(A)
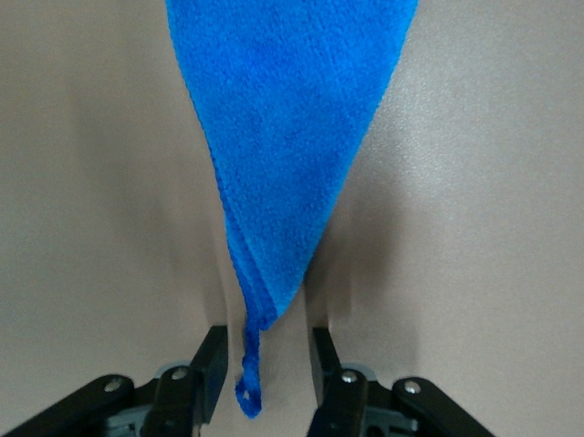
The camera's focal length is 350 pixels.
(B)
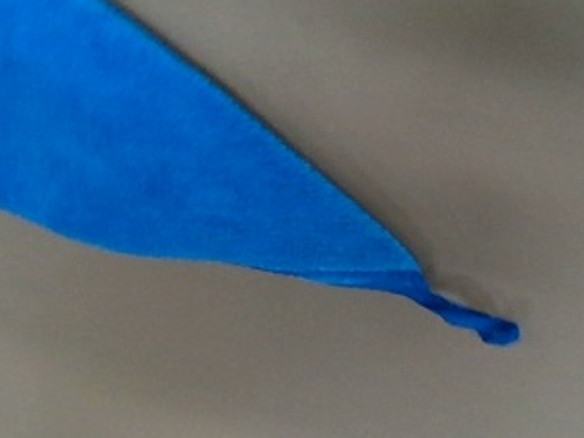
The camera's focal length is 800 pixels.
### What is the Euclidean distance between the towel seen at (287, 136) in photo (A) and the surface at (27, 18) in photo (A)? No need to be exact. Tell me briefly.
Around 126 mm, point to point.

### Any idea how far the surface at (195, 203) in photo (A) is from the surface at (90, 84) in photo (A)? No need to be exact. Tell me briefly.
Just about 69 mm.

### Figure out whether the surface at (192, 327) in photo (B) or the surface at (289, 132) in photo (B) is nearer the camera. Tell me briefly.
The surface at (289, 132) in photo (B) is closest.

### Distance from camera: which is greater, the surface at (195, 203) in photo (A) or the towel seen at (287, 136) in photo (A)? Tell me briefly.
The surface at (195, 203) in photo (A), I'd say.

